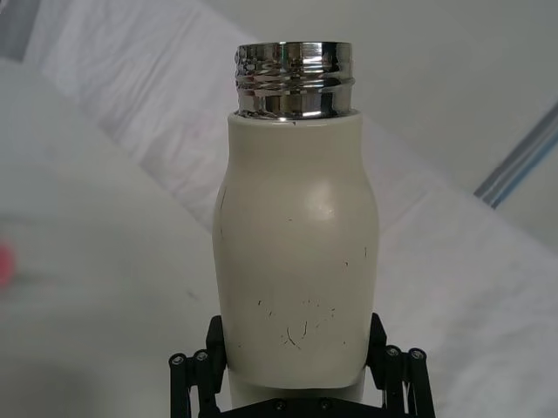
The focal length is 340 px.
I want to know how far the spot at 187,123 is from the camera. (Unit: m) Somewhere near 0.658 m.
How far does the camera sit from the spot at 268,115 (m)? About 0.113 m.
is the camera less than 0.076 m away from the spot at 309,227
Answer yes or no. No.
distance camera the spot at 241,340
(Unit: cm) Roughly 14.3 cm from the viewpoint.
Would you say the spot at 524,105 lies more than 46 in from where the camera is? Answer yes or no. No.
